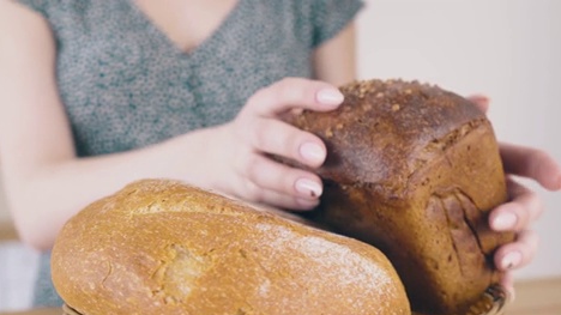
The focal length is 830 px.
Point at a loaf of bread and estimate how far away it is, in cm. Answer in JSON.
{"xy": [221, 273], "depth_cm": 53.6}
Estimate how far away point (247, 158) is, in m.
0.680
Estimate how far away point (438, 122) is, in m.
0.655
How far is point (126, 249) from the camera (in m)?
0.557
